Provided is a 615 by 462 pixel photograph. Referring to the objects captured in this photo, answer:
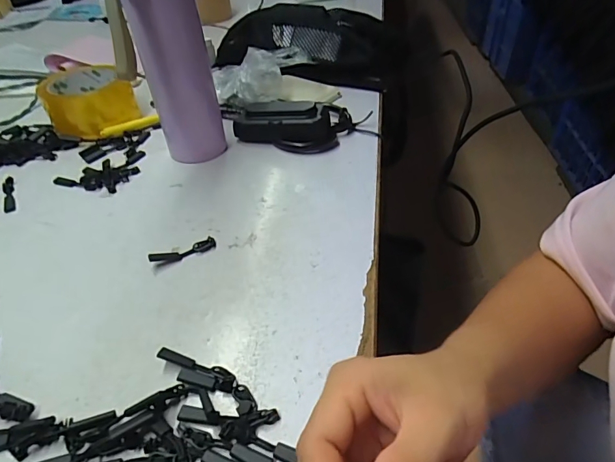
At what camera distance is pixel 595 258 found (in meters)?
0.278

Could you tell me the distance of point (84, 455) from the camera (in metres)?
0.230

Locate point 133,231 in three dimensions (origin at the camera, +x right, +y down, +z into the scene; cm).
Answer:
(-15.5, 0.1, 37.1)

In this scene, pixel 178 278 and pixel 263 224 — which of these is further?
pixel 263 224

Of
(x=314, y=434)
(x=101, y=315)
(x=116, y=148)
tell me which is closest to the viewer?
(x=314, y=434)

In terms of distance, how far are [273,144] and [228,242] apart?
156 mm

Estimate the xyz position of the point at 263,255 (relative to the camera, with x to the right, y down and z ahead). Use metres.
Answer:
(-0.037, 0.020, 0.344)

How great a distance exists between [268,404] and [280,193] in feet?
0.678

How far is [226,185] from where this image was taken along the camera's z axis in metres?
0.419

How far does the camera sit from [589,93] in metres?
1.150

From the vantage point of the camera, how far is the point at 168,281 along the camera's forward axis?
1.075 feet

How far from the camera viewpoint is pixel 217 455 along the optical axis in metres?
0.226

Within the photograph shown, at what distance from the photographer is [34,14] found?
0.967 meters

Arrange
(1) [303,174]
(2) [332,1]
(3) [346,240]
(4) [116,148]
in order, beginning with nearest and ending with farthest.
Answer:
(3) [346,240] → (1) [303,174] → (4) [116,148] → (2) [332,1]

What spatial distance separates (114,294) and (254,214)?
5.26 inches

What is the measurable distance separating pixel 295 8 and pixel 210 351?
57.8 centimetres

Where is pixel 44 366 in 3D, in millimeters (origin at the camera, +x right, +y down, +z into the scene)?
(-175, 90, 278)

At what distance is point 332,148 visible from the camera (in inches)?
18.02

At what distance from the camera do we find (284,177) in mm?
419

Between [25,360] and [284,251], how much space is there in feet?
0.637

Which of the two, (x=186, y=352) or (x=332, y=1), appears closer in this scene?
(x=186, y=352)

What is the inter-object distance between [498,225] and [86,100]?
1710mm

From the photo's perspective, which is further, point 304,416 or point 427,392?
point 304,416
